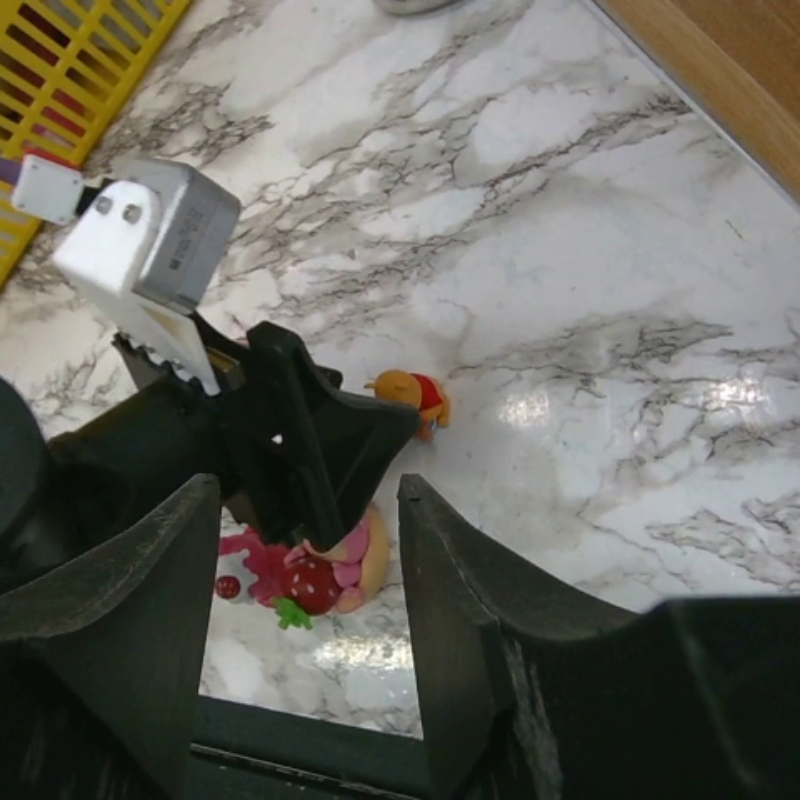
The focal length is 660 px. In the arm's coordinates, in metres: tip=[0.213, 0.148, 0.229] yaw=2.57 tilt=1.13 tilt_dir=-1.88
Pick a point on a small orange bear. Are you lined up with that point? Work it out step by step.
Small orange bear: pixel (414, 390)
Going straight down, the gripper lands at: (525, 509)
Error right in the image ≈ -0.043 m
Error up in the image ≈ 0.059 m
Image right, in the arm's axes = (cos(yaw), sin(yaw)) = (cos(2.57), sin(2.57)) = (-0.841, 0.541)
Image up, in the arm's axes = (-sin(yaw), cos(yaw)) = (-0.541, -0.841)
Move = error right * image right + error up * image up = -0.043 * (-0.841, 0.541) + 0.059 * (-0.541, -0.841) = (0.004, -0.073) m
New position = tip + move = (0.213, 0.148) + (0.004, -0.073) = (0.217, 0.075) m
Distance to move = sqrt(0.004^2 + (-0.073)^2) = 0.073 m
Lined up (within 0.02 m)? 0.073 >= 0.02, so no
